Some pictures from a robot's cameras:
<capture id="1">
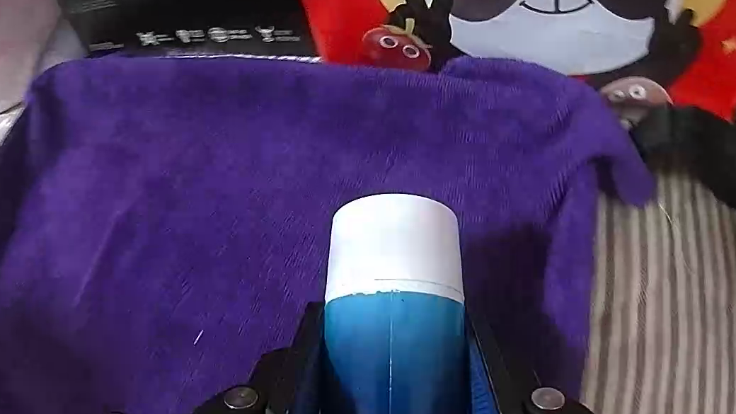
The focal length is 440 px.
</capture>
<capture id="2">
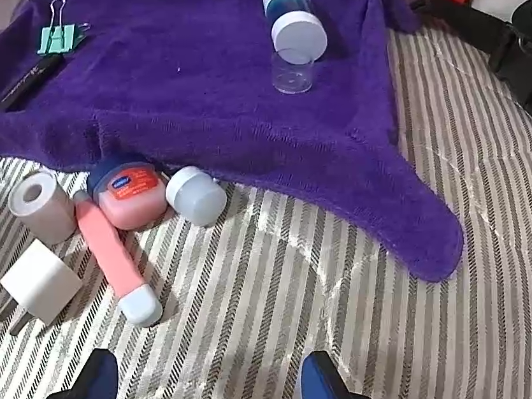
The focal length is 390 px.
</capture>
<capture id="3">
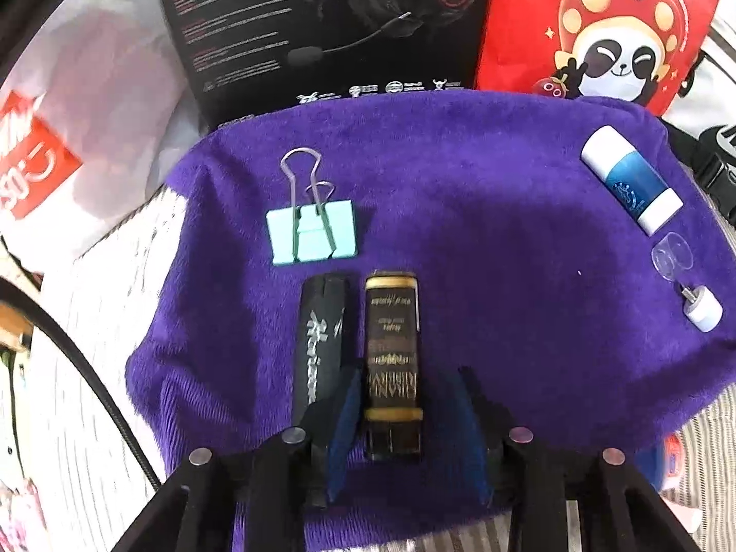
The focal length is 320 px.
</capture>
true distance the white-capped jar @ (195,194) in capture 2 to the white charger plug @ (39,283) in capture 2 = 8.2 centimeters
